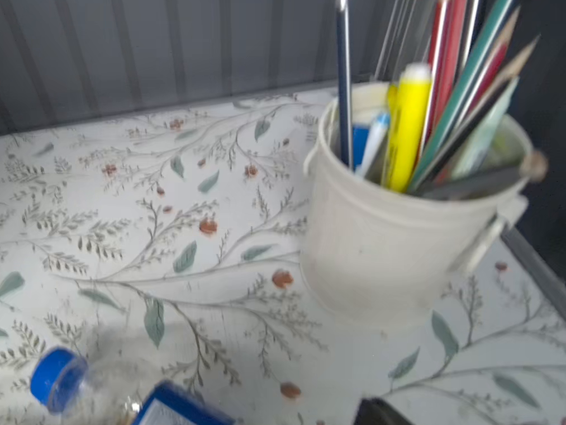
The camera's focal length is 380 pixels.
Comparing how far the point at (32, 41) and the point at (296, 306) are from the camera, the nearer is the point at (296, 306).
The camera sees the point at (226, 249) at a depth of 30.5 cm.
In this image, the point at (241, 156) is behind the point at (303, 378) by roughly 12.8 cm.
